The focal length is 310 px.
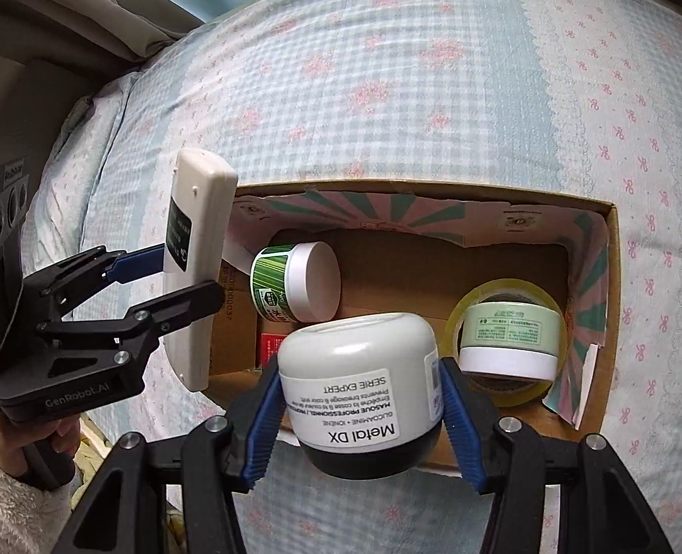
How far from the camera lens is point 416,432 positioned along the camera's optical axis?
0.083 metres

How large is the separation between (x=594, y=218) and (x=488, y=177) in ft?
0.396

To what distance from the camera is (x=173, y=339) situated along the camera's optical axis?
184 mm

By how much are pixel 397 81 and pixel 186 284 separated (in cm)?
29.9

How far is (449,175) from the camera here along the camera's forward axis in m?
0.261

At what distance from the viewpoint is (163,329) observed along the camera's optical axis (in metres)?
0.130

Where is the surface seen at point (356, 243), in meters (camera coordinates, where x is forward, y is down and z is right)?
(0.289, -0.031, 0.014)

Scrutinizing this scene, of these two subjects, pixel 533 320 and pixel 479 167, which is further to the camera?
pixel 479 167

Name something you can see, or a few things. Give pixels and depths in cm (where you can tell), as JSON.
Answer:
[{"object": "yellow tape roll", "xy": [456, 317], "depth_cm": 21.0}, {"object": "black lid", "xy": [370, 459], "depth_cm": 8.2}, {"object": "fuzzy white sleeve", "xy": [9, 519]}, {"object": "pale green jar", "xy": [512, 333], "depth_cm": 15.7}, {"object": "green-labelled jar", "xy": [295, 282], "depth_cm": 23.6}, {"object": "remote", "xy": [200, 263], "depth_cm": 14.7}]

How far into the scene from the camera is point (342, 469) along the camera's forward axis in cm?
8.5

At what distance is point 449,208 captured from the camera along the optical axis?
18.6 cm

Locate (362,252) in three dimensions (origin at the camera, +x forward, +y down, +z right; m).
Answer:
(0.285, -0.023, 0.020)

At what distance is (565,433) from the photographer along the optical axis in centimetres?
14.8

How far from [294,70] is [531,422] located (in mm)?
480

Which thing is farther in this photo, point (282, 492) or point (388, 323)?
point (282, 492)

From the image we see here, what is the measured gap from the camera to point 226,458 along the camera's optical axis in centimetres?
6.6

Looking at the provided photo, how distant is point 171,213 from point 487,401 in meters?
0.182
